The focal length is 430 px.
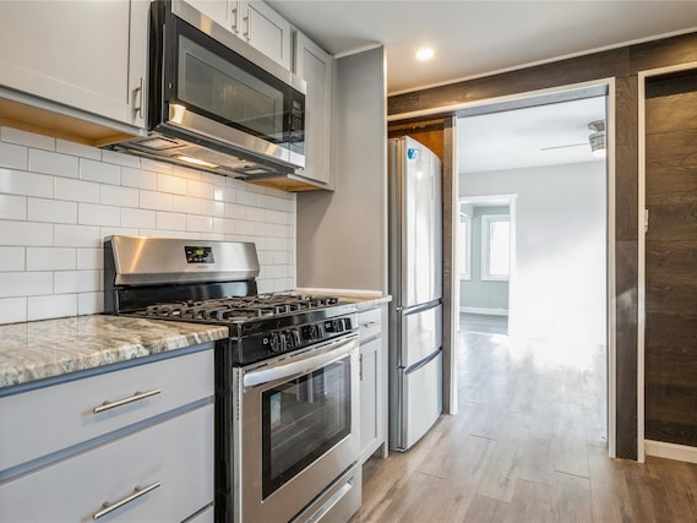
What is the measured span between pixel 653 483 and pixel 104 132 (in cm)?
292

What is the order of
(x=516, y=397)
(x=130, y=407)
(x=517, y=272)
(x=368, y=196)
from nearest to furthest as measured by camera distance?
(x=130, y=407) < (x=368, y=196) < (x=516, y=397) < (x=517, y=272)

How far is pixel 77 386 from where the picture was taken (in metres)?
0.90

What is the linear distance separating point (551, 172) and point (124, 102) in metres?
5.97

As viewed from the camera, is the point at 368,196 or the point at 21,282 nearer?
the point at 21,282

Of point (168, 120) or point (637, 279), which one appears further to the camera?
point (637, 279)

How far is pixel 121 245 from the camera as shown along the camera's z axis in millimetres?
1578

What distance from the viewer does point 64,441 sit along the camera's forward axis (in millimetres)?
872

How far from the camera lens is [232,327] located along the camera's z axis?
125 cm

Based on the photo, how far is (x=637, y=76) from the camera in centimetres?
246

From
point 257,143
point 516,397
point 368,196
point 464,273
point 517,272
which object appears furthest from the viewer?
point 464,273

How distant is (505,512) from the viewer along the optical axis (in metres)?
1.92

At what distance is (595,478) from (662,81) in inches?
86.9

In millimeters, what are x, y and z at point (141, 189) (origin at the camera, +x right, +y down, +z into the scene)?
(-855, -298, 1744)

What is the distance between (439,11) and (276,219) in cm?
138

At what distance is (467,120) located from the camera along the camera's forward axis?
13.0 feet

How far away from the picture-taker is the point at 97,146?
155cm

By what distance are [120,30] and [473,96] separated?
225cm

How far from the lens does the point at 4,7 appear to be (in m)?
1.06

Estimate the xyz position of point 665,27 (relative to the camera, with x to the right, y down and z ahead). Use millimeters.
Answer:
(1674, -1237, 2327)

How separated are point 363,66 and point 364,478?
2.26 meters

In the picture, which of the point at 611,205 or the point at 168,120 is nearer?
the point at 168,120

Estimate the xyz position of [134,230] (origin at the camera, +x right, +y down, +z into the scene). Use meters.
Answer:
(-0.87, -0.12, 1.71)
